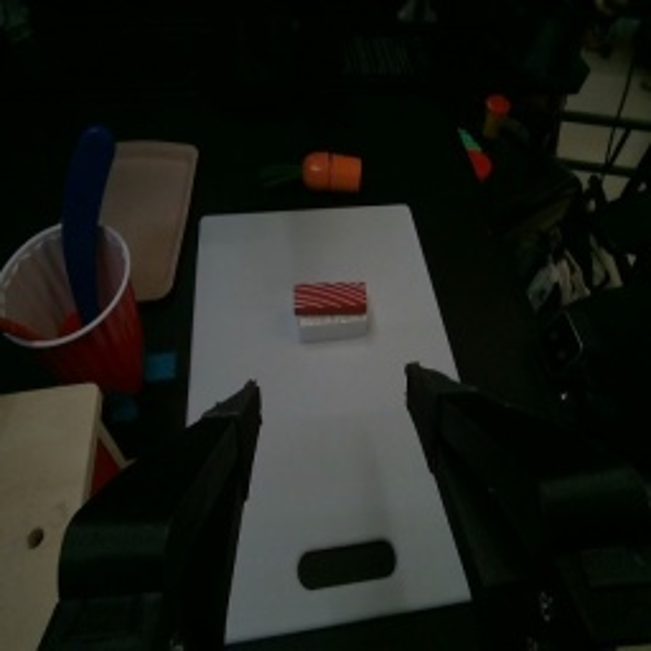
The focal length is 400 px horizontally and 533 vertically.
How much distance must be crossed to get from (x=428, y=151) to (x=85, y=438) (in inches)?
20.46

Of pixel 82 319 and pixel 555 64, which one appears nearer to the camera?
pixel 82 319

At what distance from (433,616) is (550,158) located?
0.85 meters

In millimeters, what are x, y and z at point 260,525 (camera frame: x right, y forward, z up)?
(-55, 333, -124)

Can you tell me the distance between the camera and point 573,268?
94.7 cm

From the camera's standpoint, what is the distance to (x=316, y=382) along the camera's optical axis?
398 mm

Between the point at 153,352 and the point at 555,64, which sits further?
the point at 555,64

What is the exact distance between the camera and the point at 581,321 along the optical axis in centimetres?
38.7

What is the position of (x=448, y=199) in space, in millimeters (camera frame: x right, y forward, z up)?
(166, 541, 132)

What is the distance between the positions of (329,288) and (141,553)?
347 mm

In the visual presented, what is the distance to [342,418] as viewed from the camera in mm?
381

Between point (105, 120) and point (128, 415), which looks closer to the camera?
point (128, 415)

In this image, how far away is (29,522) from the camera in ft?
0.73

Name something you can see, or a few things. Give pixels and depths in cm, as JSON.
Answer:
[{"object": "white board", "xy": [280, 461], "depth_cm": 36.0}, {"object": "salmon sushi", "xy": [331, 303], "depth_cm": 40.2}]

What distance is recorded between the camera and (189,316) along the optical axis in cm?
43.0

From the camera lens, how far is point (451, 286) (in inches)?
18.44

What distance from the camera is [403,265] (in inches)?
18.84

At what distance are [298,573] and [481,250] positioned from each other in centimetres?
35.9
